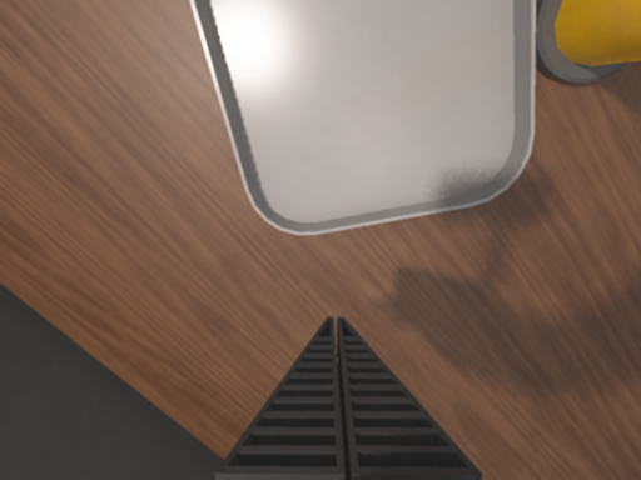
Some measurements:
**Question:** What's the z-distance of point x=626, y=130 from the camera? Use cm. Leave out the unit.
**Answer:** 31.1

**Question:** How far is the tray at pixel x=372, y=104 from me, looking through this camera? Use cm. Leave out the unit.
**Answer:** 31.0

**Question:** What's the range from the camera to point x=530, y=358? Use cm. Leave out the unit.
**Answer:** 40.6

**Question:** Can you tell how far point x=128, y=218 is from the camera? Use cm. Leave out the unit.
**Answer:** 36.4

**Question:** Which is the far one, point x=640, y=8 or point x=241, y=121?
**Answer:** point x=241, y=121

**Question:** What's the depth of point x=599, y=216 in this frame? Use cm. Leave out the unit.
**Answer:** 34.1

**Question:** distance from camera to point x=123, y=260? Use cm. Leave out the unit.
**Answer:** 38.2

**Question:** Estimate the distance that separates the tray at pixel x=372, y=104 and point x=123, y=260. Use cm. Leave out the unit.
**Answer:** 30.9

